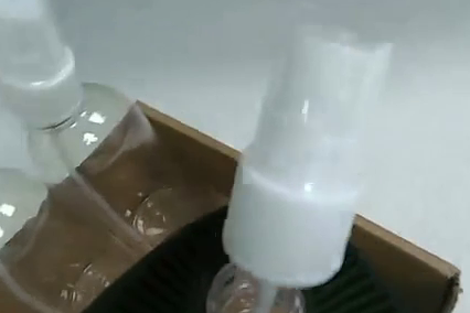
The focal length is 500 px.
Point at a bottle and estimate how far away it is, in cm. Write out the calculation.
Position in the image: (91, 138)
Edge pixels: (28, 142), (107, 86)
Apparent size = sqrt((107 - 28)**2 + (142 - 86)**2) = 97 px
Real size ~ 3.2 cm
Distance from the camera = focal length * real size / apparent size = 500 * 3.2 / 97 = 16.5 cm
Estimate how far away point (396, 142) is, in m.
0.258
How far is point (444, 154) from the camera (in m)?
0.249
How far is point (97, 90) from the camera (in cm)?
17.5
